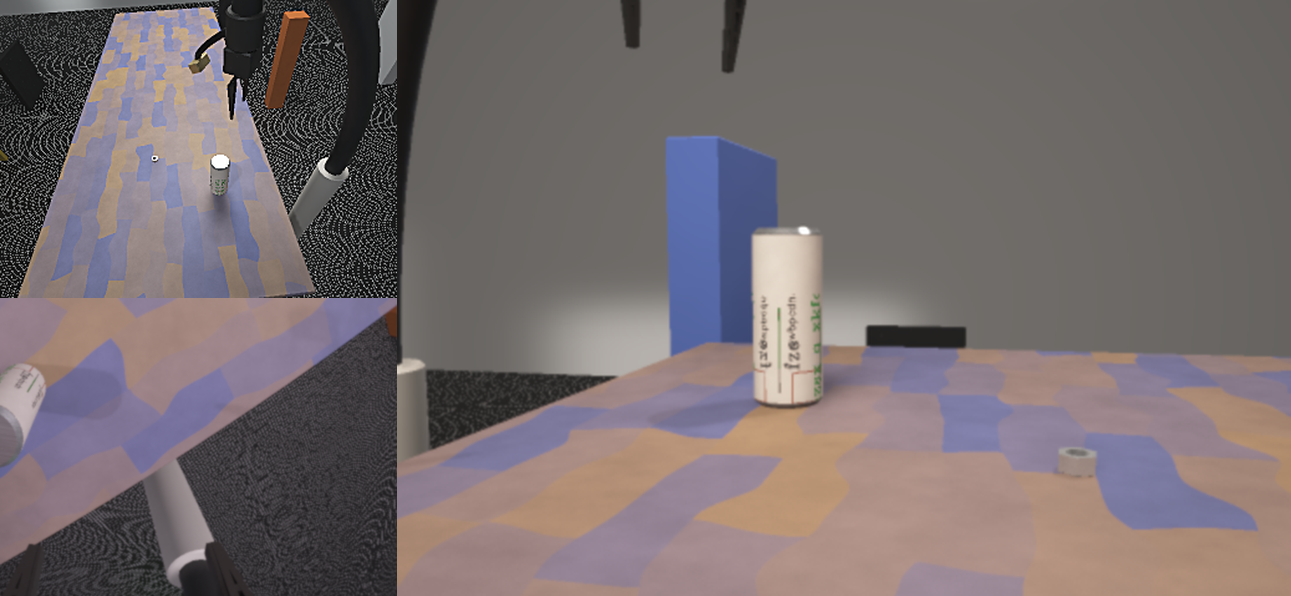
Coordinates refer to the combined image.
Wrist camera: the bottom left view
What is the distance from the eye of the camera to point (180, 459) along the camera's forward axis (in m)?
1.494

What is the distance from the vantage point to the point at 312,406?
1.594 m

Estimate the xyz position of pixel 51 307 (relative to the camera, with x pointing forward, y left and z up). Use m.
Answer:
(0.275, 0.140, 0.141)

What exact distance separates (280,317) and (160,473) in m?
0.397

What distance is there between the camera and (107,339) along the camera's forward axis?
30.9 cm

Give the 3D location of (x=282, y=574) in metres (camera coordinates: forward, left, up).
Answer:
(2.210, -0.649, -0.916)

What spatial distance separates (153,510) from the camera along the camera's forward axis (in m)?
0.581

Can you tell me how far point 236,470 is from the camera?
1.622 metres

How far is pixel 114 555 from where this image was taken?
1.659 metres

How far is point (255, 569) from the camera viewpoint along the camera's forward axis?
2075 millimetres

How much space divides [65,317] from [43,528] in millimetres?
274

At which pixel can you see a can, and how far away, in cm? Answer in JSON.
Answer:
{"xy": [1, 417], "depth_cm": 18.4}

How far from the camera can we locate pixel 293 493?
182.8cm
